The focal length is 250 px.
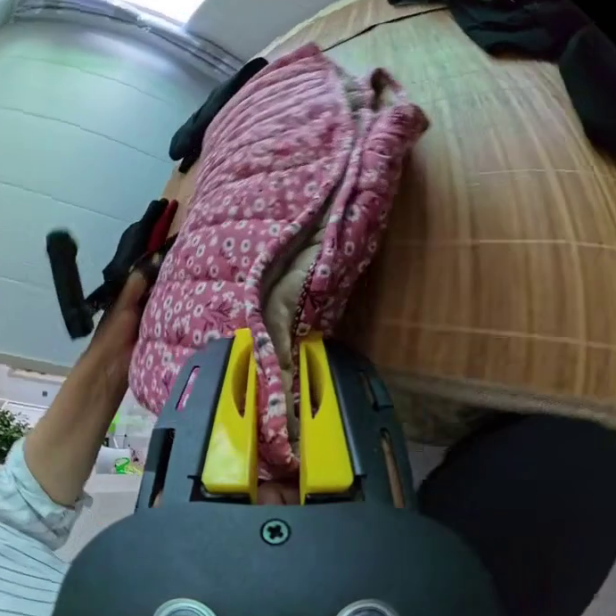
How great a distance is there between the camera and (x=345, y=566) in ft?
0.107

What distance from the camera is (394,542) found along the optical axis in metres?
0.037

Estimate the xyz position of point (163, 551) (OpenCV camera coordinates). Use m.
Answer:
(-0.030, 0.051, 0.030)

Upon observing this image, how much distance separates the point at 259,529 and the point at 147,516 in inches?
1.08

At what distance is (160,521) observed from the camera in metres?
0.036

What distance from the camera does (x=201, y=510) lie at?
0.133 feet

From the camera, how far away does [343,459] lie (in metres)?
0.063

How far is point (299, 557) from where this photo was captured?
0.034 m

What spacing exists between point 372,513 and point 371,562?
0.039 ft

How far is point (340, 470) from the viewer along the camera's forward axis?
60 mm

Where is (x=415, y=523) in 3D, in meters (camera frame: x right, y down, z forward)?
(0.027, 0.048, 0.041)

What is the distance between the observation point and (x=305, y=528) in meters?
0.040

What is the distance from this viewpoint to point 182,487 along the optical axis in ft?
0.162

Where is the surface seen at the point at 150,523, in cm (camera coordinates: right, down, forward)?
(-3.5, 4.8, 3.5)
